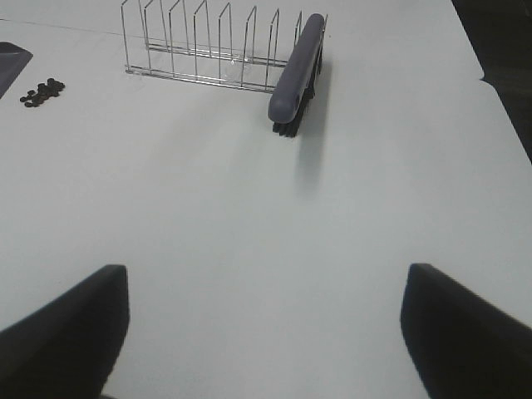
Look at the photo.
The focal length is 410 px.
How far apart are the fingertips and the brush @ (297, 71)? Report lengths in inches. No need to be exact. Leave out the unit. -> 15
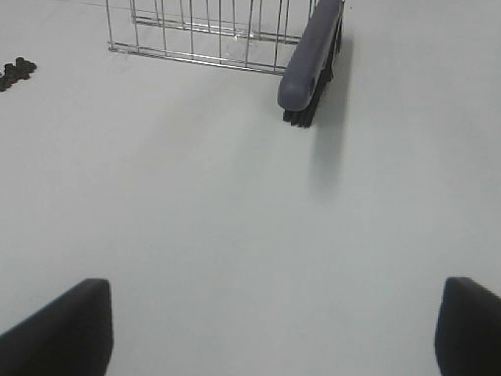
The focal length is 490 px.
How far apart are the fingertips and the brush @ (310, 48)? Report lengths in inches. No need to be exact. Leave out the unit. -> 15
